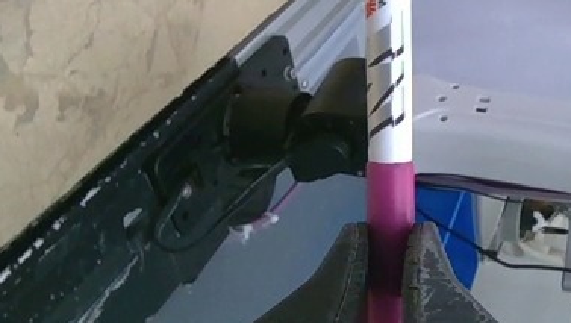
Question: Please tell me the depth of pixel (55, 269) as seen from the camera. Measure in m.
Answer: 0.424 metres

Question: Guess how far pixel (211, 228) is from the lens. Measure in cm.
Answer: 54.8 centimetres

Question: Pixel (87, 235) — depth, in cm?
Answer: 44.2 centimetres

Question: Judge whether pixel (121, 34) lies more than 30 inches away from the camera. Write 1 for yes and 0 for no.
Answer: 0

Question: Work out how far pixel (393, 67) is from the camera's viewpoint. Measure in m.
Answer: 0.124 metres

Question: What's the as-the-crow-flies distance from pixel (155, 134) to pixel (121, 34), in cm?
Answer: 7.4 centimetres

